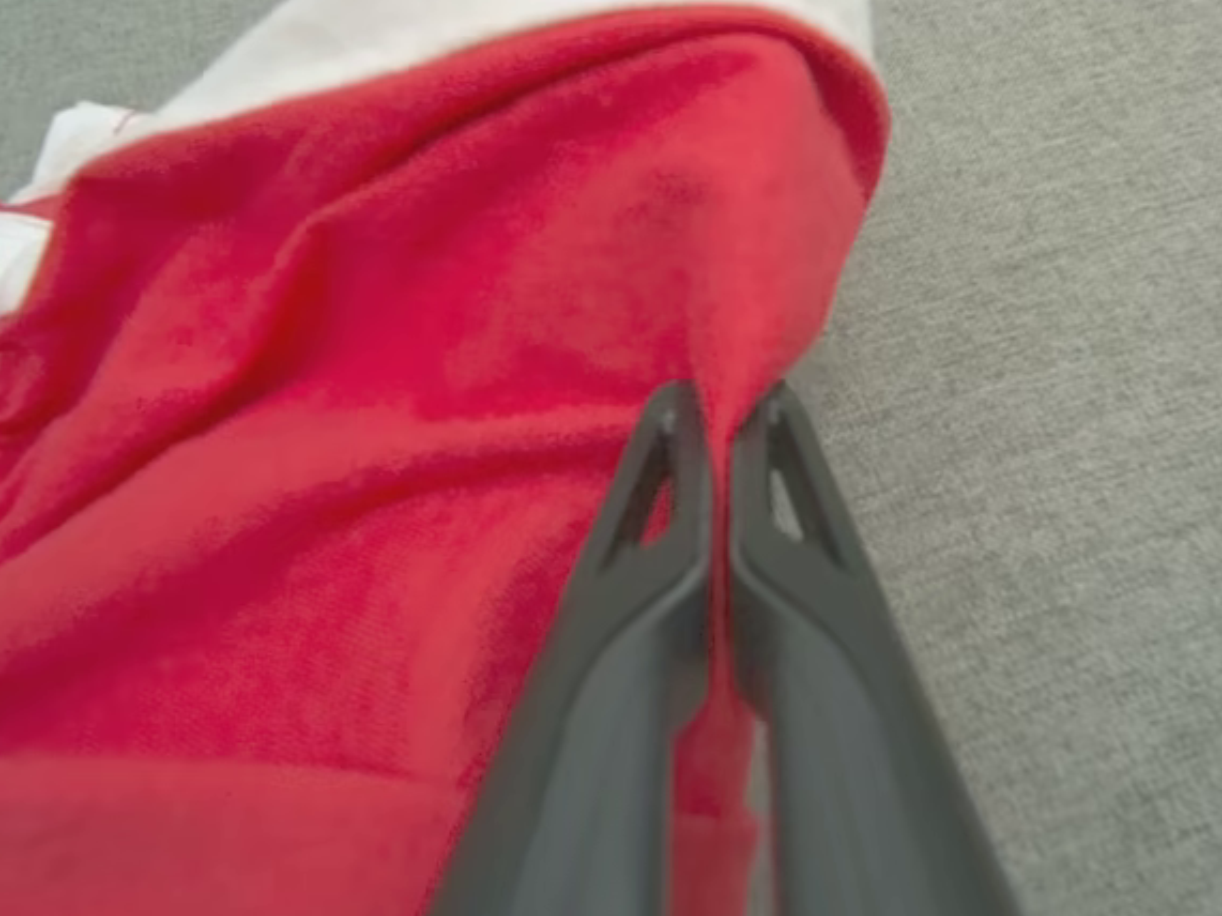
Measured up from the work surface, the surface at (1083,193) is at 0cm.
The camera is 14cm above the work surface.
